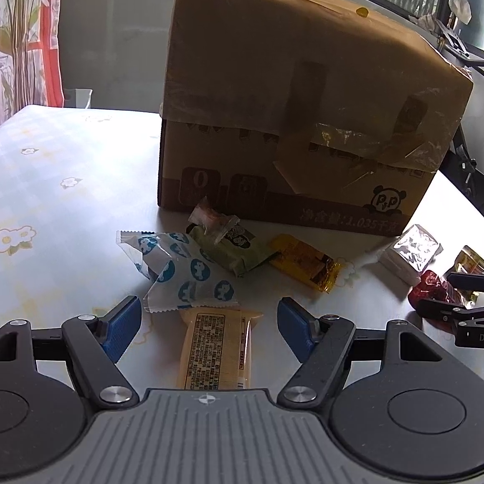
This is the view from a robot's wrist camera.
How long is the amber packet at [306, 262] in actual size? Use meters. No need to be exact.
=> 0.07
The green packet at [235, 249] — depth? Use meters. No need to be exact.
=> 0.26
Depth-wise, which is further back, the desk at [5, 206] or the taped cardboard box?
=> desk
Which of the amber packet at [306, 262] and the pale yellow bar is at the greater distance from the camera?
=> amber packet
